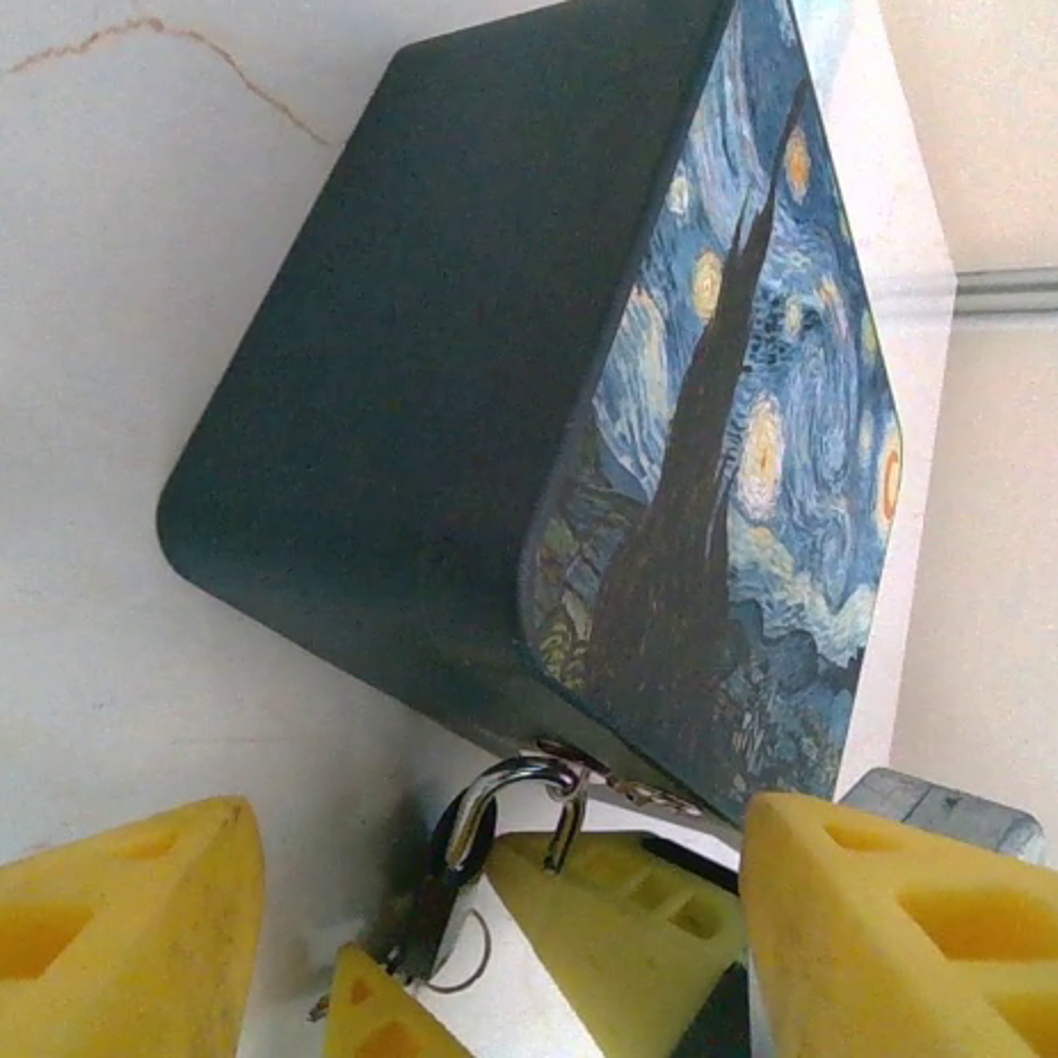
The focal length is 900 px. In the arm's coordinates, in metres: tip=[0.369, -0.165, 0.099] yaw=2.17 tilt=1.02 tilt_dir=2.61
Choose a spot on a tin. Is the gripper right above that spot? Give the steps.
Tin: pixel (439, 419)
Going straight down, the gripper lands at: (71, 703)
Gap right in the picture ≈ 0.024 m
Gap up in the picture ≈ 0.043 m
Picture right, in the arm's axes = (cos(yaw), sin(yaw)) = (cos(2.17), sin(2.17)) = (-0.564, 0.826)
Picture up, in the arm's axes = (-sin(yaw), cos(yaw)) = (-0.826, -0.564)
Move = gap right · picture right + gap up · picture up = 0.024 · (-0.564, 0.826) + 0.043 · (-0.826, -0.564) = (-0.049, -0.004) m
New position = tip + move = (0.369, -0.165) + (-0.049, -0.004) = (0.320, -0.169) m
Distance to move = √((-0.049)² + (-0.004)²) = 0.049 m
Lined up (within 0.02 m)? 0.049 ≥ 0.02, so no
